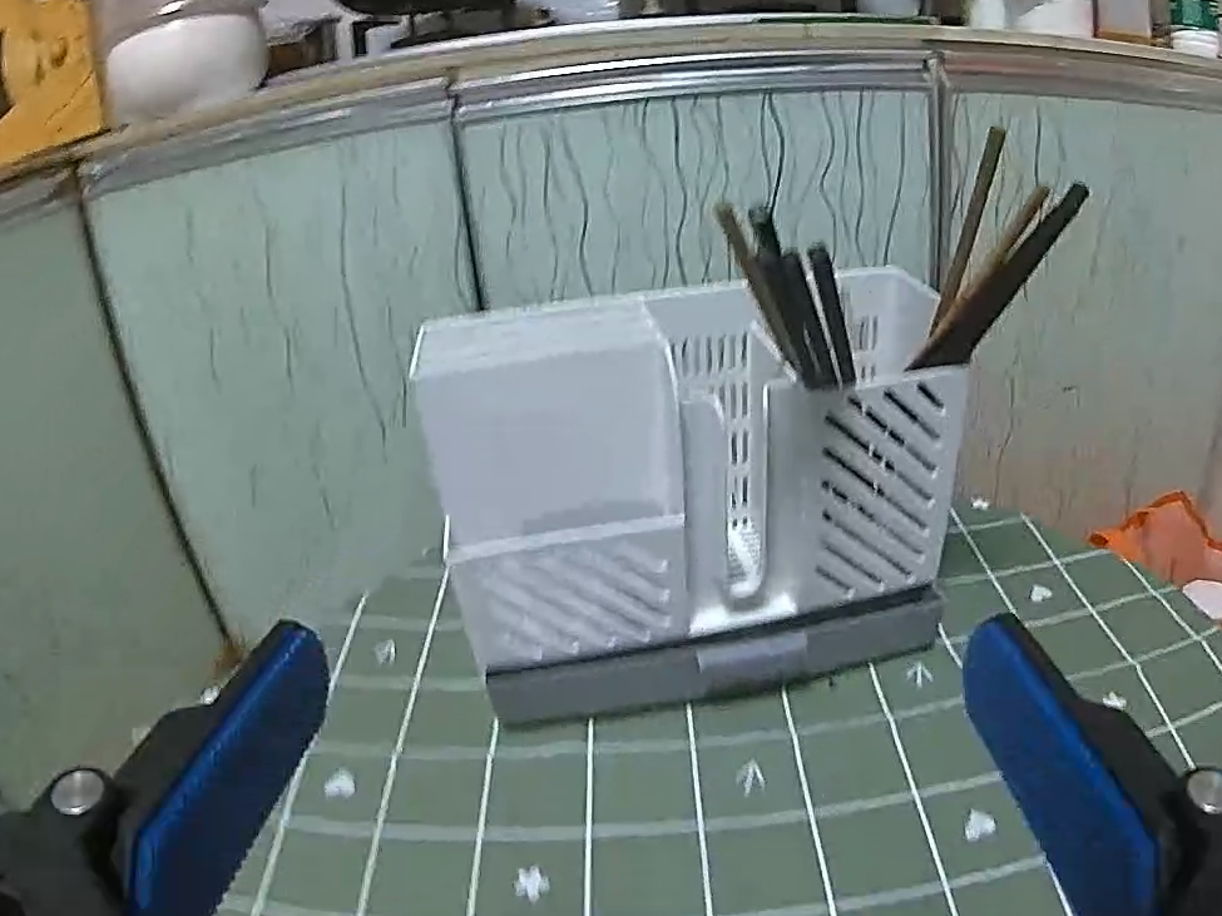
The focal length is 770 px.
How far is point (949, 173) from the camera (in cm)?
66.5
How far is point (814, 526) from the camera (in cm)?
34.4
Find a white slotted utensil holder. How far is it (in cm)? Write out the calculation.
Location: (812, 498)
Edges: (443, 499), (963, 425)
Span in the image = sqrt((963 - 443)^2 + (499 - 425)^2) = 525 px
True span ≈ 23.7 cm
Distance from the camera = focal length * true span / span in the image = 770 * 23.7 / 525 = 34.8 cm
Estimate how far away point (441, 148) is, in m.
0.668
